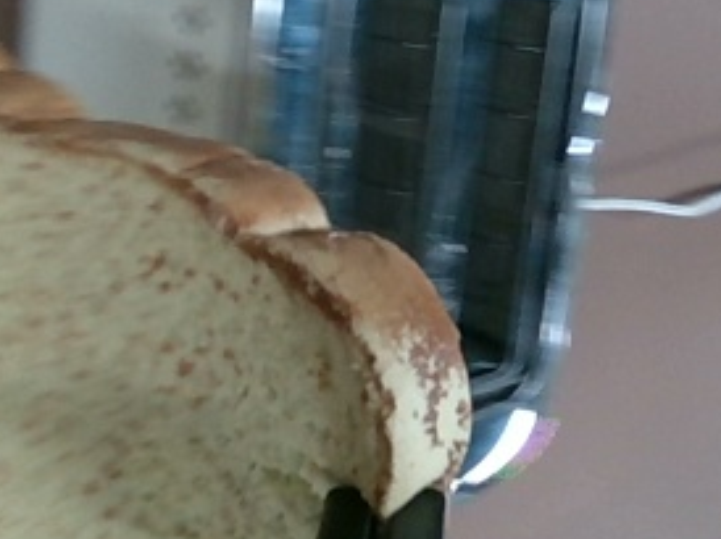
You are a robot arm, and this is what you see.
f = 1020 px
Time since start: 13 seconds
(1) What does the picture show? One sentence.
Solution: A gripper is holding a slice of bread near a shiny metal toaster.
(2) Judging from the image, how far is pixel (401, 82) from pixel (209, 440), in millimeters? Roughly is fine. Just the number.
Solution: 165
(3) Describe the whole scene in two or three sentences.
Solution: A speckled slice of bread with a brown crust fills the left side, with dark gripper tips at its lower edge. Behind it is a shiny metal toaster with two long dark slots, and a pale cord runs off to the right. The surface around it is a plain pinkish brown, and the image is slightly blurry.
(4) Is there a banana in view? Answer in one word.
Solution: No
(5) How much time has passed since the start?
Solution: 13 seconds
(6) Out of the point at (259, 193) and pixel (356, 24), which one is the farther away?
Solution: pixel (356, 24)
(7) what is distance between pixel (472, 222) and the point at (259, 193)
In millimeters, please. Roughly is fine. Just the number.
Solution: 218
